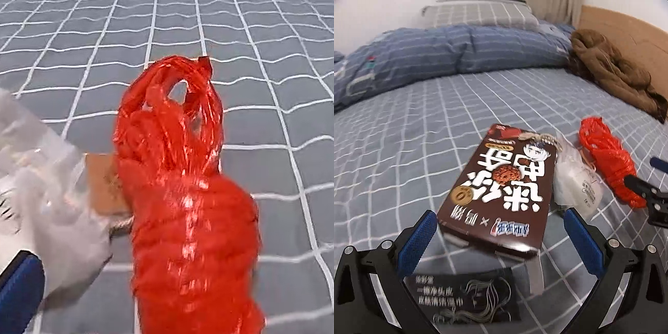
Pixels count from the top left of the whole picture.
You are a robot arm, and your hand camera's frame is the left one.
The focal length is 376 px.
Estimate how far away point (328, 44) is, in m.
0.351
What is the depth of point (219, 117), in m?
0.169
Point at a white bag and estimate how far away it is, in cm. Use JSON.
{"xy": [5, 208], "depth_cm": 14.8}
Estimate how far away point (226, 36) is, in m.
0.354
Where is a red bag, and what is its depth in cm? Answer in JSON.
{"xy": [193, 238], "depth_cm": 13.4}
